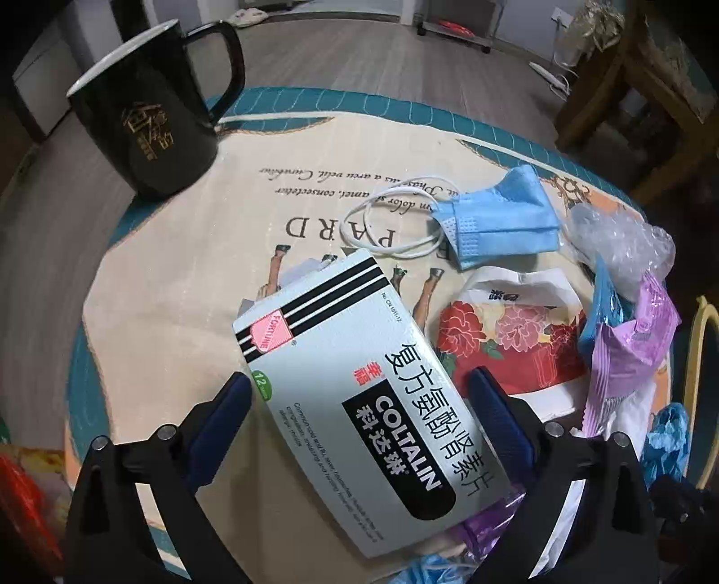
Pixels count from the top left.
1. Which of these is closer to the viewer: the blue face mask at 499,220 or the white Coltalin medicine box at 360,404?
The white Coltalin medicine box
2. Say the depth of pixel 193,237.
0.144 meters
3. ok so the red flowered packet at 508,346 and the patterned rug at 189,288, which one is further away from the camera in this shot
The patterned rug
